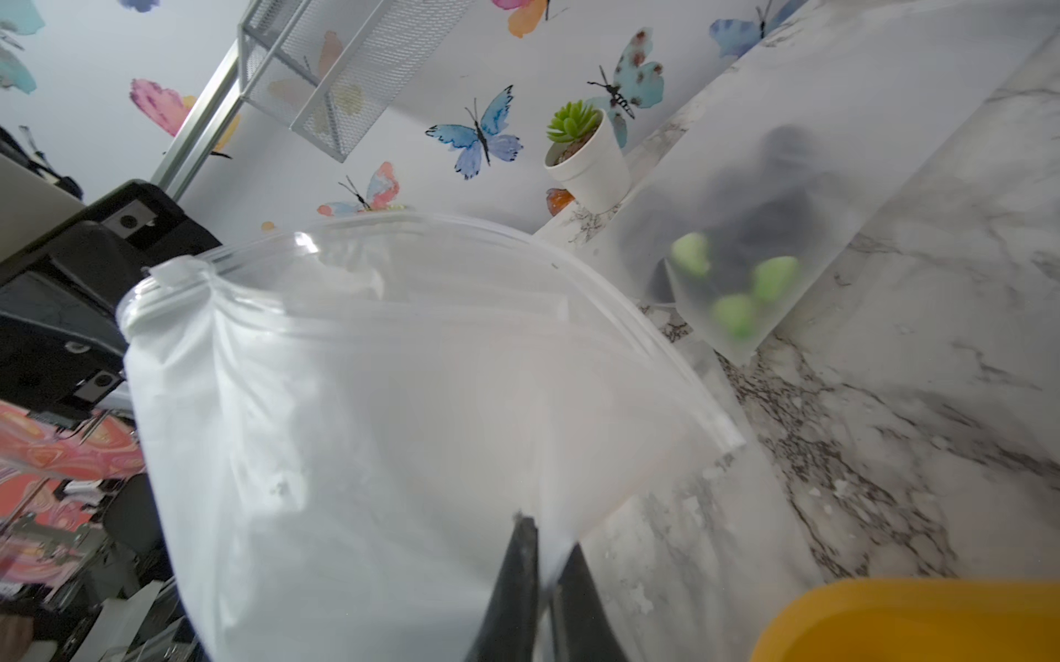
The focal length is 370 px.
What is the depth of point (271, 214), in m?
0.594
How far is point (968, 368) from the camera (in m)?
0.186
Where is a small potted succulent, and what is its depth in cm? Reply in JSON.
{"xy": [583, 159], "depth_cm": 42.4}
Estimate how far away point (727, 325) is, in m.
0.247
